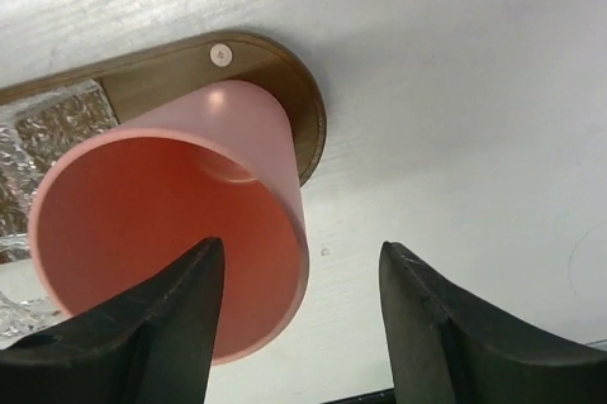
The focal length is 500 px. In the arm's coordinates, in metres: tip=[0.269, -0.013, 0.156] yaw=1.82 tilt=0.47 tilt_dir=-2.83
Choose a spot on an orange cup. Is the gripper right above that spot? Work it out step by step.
Orange cup: pixel (200, 169)
Spot straight below the gripper: (299, 248)
Error right in the image ≈ -0.060 m
Error up in the image ≈ -0.023 m (as if seen from straight overhead; perspective puts the point's pixel above the landing spot)
Image right, in the arm's axes = (cos(yaw), sin(yaw)) = (cos(1.82), sin(1.82)) = (-0.247, 0.969)
Image up, in the arm's axes = (-sin(yaw), cos(yaw)) = (-0.969, -0.247)
Move = error right × image right + error up × image up = -0.060 × (-0.247, 0.969) + (-0.023) × (-0.969, -0.247) = (0.037, -0.052) m
Goal = tip + move = (0.269, -0.013) + (0.037, -0.052) = (0.306, -0.065) m
Distance to move = √(0.037² + (-0.052)²) = 0.064 m
Lined up (within 0.02 m)? 0.064 ≥ 0.02, so no
